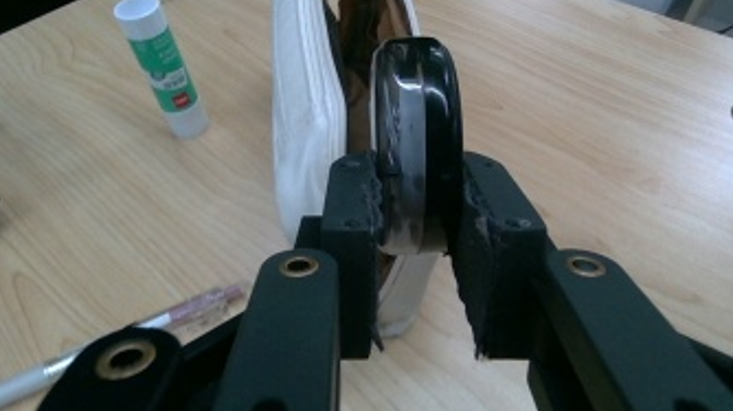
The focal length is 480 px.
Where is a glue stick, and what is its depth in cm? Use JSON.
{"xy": [137, 12], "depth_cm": 26.5}
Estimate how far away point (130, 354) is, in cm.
5.8
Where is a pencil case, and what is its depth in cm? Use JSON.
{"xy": [325, 45], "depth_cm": 20.4}
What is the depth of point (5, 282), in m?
0.263
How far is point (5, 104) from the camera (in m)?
0.364
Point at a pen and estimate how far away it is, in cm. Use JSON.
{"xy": [192, 315], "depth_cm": 23.9}
